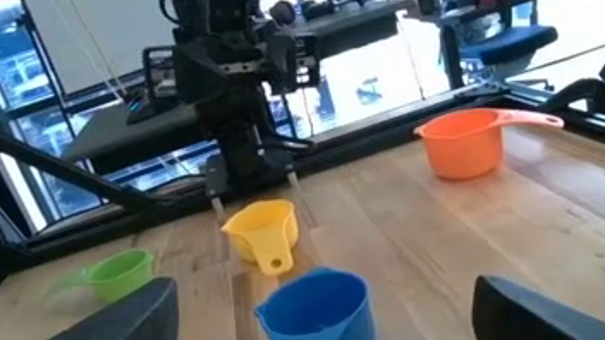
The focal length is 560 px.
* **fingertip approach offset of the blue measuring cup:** 10 inches
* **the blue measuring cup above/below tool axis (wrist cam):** down: 6 inches
